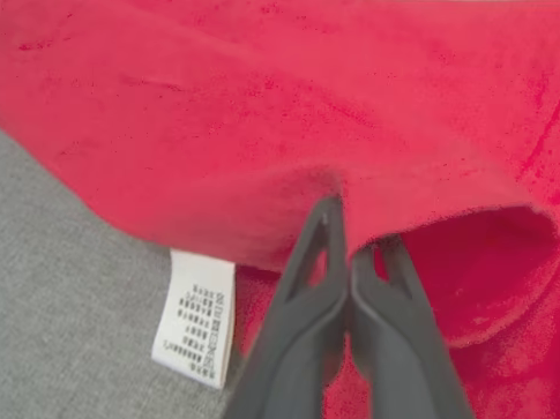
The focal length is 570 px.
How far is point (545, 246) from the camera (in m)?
0.134
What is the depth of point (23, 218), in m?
0.208
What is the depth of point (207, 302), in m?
0.145
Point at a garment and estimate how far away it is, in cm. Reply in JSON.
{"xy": [292, 90], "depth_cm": 16.3}
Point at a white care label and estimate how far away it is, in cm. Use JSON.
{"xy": [194, 316], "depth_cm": 14.5}
